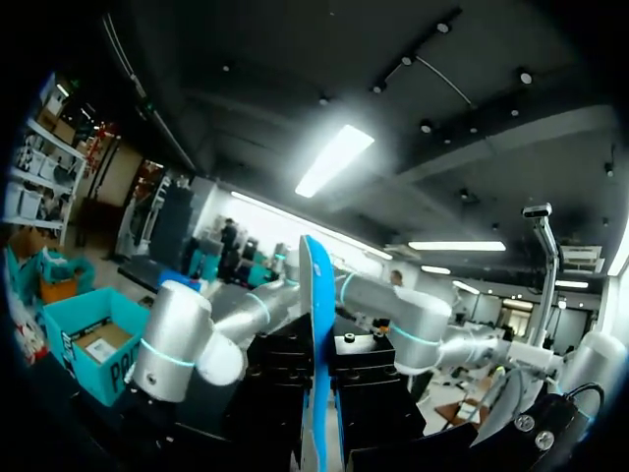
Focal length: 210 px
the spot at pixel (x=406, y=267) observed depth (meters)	5.42
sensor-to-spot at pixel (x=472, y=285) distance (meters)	4.59
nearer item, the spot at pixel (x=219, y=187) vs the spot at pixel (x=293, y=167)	spot at pixel (x=293, y=167)
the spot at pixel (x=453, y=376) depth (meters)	2.45
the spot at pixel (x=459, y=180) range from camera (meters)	2.36
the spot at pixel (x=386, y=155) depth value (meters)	2.57
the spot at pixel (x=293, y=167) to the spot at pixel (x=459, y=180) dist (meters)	2.89
